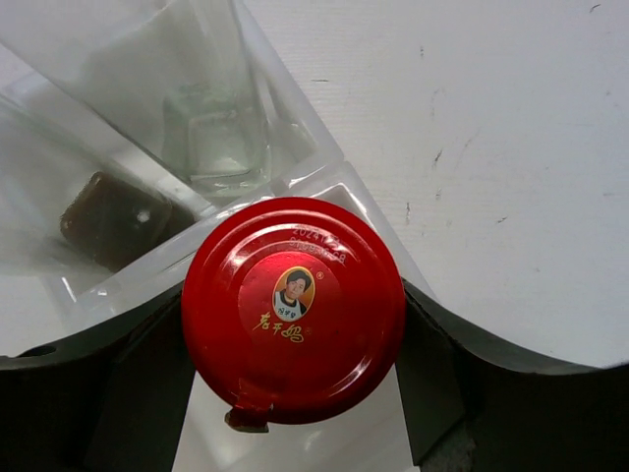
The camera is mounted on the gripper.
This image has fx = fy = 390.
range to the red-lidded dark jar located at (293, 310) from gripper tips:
1.5 inches
